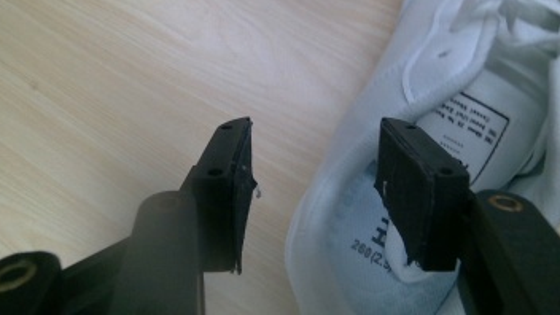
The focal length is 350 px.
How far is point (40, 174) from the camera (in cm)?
22.3
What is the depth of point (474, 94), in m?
0.15
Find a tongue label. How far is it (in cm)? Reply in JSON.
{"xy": [465, 126], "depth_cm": 14.8}
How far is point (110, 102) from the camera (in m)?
0.23
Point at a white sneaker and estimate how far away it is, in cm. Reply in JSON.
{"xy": [495, 48], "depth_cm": 14.6}
